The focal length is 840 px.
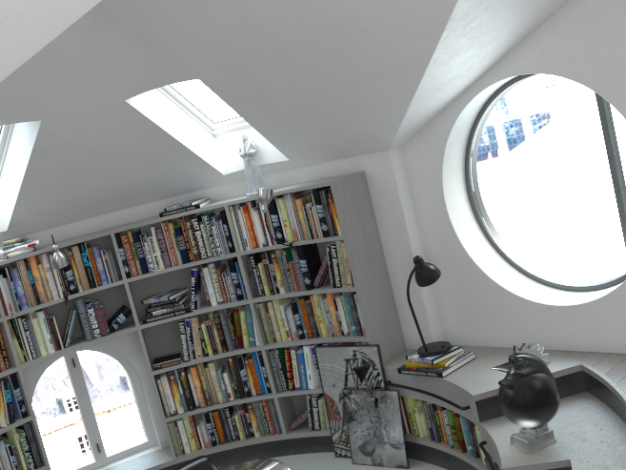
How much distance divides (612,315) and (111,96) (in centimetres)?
341

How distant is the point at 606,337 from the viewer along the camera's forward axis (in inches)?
205

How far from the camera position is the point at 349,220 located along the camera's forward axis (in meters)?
5.96

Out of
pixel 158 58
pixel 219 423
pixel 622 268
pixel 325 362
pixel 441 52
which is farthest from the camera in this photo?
pixel 622 268

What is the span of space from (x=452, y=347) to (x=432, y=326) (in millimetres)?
383

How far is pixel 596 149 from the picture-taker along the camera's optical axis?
79.0 feet

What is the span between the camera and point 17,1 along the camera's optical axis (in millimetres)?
2182

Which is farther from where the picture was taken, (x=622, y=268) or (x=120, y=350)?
(x=622, y=268)

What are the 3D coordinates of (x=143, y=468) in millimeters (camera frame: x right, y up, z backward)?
(-1338, -1840, -6616)

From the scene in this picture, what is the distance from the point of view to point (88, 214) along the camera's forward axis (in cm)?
662

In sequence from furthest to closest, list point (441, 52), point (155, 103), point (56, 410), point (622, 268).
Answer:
point (56, 410) > point (622, 268) > point (155, 103) > point (441, 52)

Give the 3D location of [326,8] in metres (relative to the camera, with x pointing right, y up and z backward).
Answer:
(0.06, 1.11, -4.16)

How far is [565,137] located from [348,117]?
20.4m

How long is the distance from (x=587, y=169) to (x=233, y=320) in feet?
64.3

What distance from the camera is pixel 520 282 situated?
5741 mm

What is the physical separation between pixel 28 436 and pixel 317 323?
229 cm

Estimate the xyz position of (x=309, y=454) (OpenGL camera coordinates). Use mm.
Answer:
(-31, -1706, -6571)

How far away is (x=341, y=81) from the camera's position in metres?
4.94

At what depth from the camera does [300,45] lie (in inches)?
181

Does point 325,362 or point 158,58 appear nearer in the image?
point 158,58

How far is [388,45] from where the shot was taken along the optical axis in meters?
4.41

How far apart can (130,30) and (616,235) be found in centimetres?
2136
